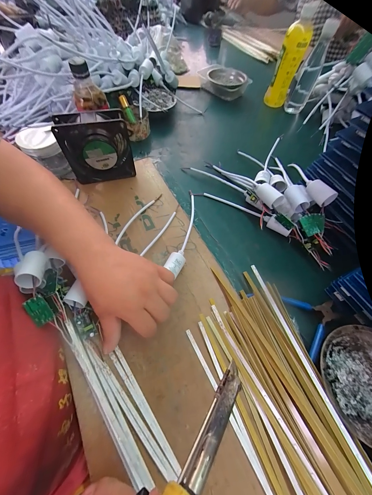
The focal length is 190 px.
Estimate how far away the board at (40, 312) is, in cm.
24.2
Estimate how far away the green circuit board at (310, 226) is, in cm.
33.9
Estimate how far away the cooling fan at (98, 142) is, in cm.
38.7
